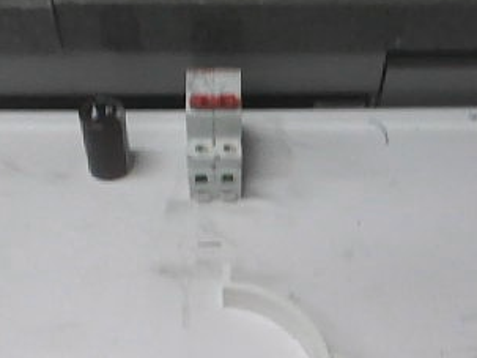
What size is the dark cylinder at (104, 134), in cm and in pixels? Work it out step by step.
Real size ≈ 5.6 cm
Endpoints: (100, 96), (109, 179)
Size in the image = sqrt((109 - 100)^2 + (179 - 96)^2) = 83 px
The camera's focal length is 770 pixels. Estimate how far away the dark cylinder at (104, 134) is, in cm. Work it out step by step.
Depth = focal length * real size / size in the image = 770 * 5.6 / 83 = 52.0 cm
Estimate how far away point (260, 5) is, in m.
0.511
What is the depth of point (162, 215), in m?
0.516
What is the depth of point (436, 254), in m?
0.496
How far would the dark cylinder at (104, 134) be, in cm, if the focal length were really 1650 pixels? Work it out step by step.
Depth = focal length * real size / size in the image = 1650 * 5.6 / 83 = 111.3 cm
